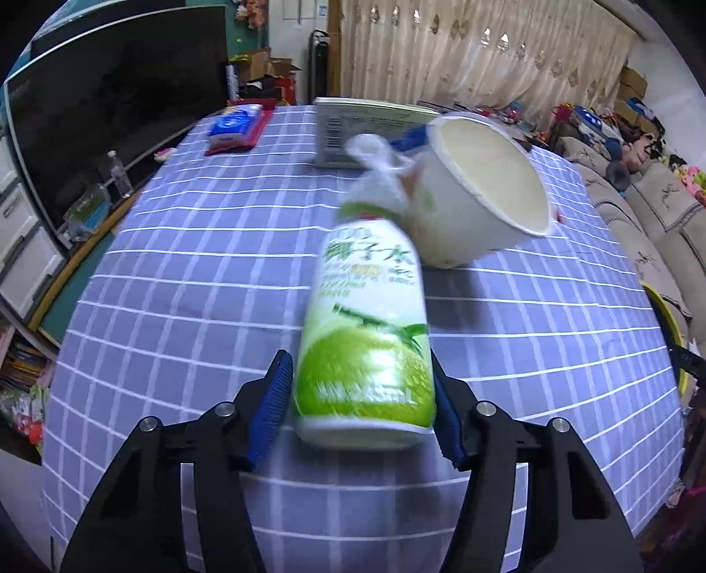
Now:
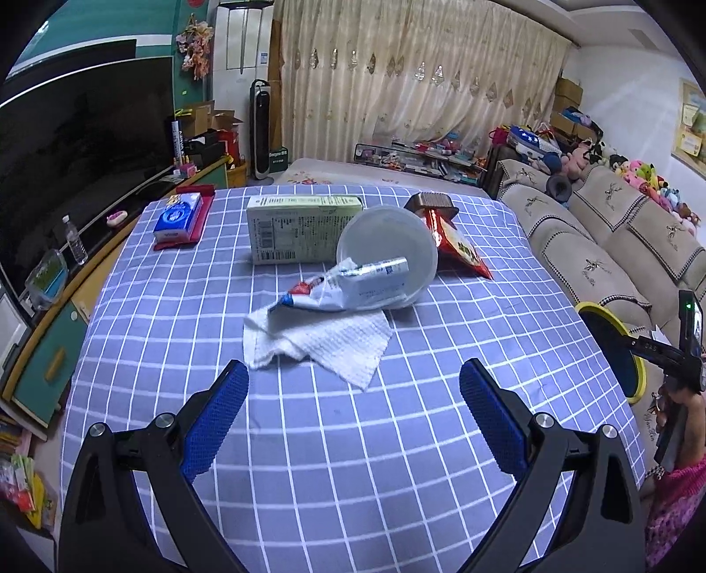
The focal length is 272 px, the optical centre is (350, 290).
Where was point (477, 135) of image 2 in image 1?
[540, 109]
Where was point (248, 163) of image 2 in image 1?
hidden
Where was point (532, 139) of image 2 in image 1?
[595, 121]
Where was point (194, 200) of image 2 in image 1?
[254, 110]
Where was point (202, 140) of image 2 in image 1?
[258, 84]
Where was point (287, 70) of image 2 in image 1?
[347, 23]
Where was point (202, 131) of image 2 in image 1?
[258, 76]
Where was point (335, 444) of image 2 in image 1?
hidden
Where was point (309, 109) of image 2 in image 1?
[370, 63]
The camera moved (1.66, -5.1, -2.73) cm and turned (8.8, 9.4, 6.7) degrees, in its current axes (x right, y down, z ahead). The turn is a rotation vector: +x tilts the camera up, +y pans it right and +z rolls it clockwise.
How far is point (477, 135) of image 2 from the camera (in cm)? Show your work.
Same point in image 1: (540, 109)
Lens distortion: too large to triangulate
Depth ≈ 229.3 cm
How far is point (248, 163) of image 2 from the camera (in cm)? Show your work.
Same point in image 1: hidden, so can't triangulate
Depth ≈ 214.3 cm
